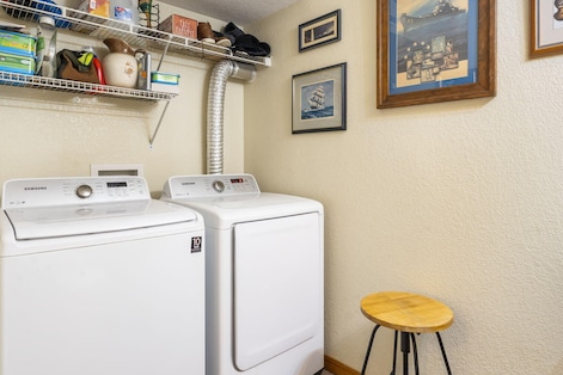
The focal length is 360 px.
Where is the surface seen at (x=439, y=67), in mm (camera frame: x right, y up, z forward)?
(727, 554, 1635)

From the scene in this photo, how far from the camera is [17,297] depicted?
1139 millimetres

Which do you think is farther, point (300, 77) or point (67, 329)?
point (300, 77)

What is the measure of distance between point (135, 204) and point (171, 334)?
0.62 m

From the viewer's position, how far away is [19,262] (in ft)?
3.73

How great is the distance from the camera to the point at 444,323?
1.41 metres

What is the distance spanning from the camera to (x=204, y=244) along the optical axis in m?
1.69

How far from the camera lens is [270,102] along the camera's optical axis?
2.52m

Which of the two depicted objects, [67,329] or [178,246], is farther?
[178,246]

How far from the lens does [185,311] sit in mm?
1511

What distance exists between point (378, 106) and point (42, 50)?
5.46 ft

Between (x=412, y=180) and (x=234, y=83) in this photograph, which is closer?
(x=412, y=180)

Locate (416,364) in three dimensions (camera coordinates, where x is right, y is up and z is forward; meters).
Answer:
(0.59, -0.78, 1.59)

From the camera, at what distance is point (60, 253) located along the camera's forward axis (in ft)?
3.95

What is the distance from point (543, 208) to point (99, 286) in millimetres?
1694

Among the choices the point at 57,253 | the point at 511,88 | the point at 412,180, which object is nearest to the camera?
the point at 57,253

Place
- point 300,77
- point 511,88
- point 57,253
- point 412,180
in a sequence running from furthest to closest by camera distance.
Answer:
point 300,77 > point 412,180 > point 511,88 > point 57,253

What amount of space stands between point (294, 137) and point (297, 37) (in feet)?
2.15

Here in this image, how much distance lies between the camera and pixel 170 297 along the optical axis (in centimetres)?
146

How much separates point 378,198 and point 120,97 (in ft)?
5.31

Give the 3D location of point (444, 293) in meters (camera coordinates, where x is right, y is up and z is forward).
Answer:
(0.76, -0.49, 1.68)

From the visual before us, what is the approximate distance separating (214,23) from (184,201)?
1.41 metres

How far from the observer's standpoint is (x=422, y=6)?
5.50 ft
